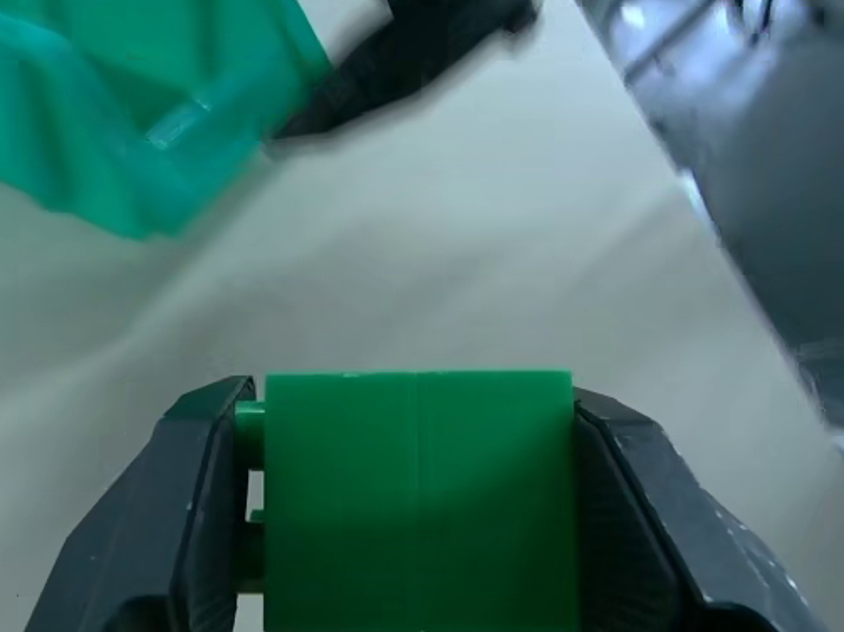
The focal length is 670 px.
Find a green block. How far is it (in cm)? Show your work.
Position in the image: (420, 497)
Edge pixels: (265, 506), (574, 502)
Apparent span = sqrt((574 - 265)^2 + (506 - 502)^2) = 309 px
True span ≈ 3.9 cm
Depth = focal length * true span / apparent span = 670 * 3.9 / 309 = 8.5 cm
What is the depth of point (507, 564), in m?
0.082
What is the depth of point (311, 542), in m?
0.084
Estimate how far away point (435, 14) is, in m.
0.196
